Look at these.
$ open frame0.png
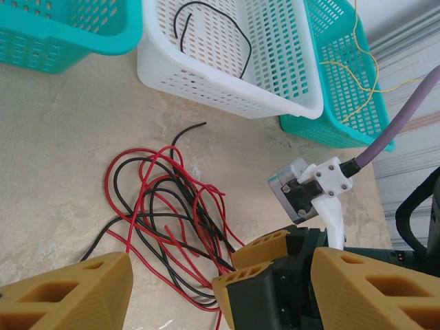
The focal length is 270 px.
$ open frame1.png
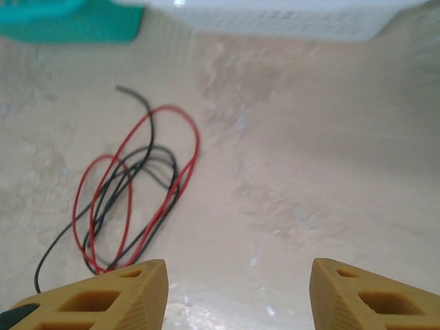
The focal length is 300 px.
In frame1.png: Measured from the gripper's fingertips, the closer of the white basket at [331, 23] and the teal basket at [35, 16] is the white basket.
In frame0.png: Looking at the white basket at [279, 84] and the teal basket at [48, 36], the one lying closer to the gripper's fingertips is the teal basket.
